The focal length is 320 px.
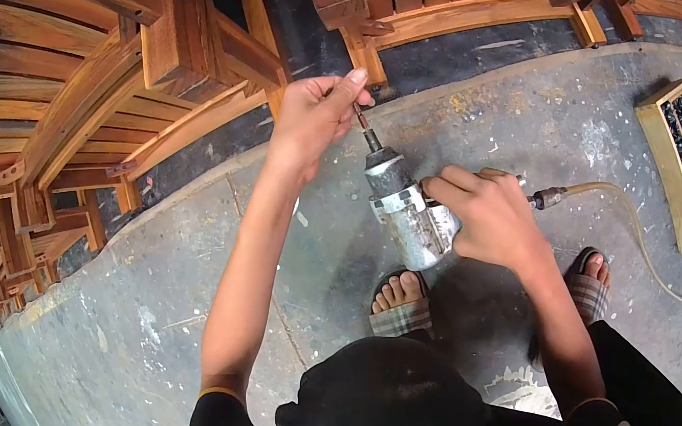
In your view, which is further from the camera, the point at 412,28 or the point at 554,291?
the point at 412,28

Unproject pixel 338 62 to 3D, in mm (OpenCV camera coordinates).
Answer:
(-8, -276, 528)

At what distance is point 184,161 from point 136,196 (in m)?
0.167

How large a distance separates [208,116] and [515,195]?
1.831 feet

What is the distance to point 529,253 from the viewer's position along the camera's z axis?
0.865 ft

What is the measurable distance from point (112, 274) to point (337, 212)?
0.706 metres

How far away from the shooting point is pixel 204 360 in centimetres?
30.3

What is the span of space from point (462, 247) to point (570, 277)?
1.134 feet

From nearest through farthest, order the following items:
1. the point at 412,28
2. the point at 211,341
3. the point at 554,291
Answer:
the point at 554,291 → the point at 211,341 → the point at 412,28

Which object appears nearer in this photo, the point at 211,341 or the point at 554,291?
the point at 554,291

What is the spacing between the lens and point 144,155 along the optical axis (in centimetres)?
61.4

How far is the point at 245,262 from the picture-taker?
0.934 ft

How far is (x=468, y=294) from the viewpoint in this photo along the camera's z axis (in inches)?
20.80

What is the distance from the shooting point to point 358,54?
48.6 centimetres

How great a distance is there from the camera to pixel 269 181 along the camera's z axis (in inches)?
10.61

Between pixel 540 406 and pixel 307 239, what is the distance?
653 millimetres

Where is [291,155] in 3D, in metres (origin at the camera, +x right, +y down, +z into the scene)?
(-0.043, -0.050, 0.267)

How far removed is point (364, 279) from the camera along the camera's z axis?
1.878 ft

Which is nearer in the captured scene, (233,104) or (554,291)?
(554,291)

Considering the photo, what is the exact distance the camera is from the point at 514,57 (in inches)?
18.30

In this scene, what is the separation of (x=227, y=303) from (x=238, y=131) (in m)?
0.397

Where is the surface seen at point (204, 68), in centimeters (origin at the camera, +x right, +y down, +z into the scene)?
(-13.3, -14.1, 26.2)

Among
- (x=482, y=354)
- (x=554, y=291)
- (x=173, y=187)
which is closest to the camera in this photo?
(x=554, y=291)
